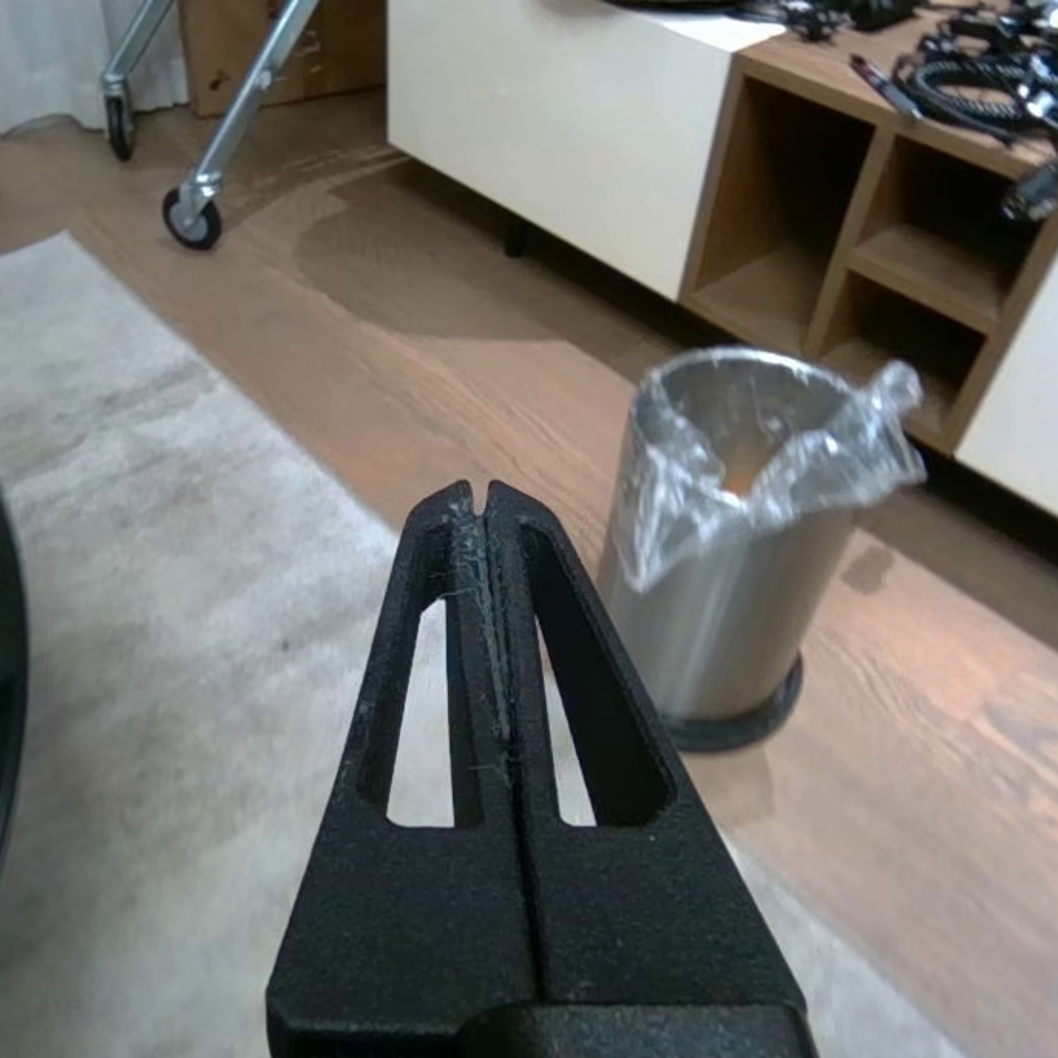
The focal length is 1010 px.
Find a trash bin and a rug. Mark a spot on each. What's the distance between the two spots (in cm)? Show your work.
Trash bin: at (711, 612), depth ≈ 83.5 cm
Rug: at (203, 550), depth ≈ 114.9 cm
Gap across the image ≈ 48.4 cm
Depth gap = 114.9 - 83.5 = 31.4 cm
Straight-line distance = sqrt(gap across the image^2 + depth gap^2) = sqrt(48.4^2 + 31.4^2) = 57.7 cm
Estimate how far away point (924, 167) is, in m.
1.026
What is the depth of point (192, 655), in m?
1.042
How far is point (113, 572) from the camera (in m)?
1.124
